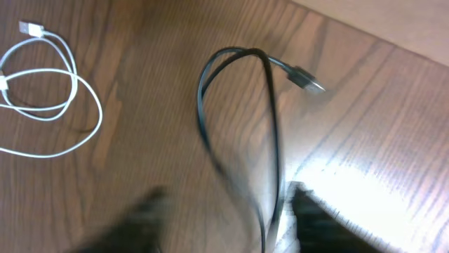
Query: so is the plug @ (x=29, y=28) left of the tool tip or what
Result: Yes.
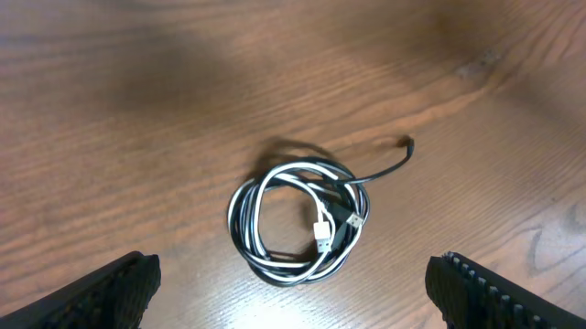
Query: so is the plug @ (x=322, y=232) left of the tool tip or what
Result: No.
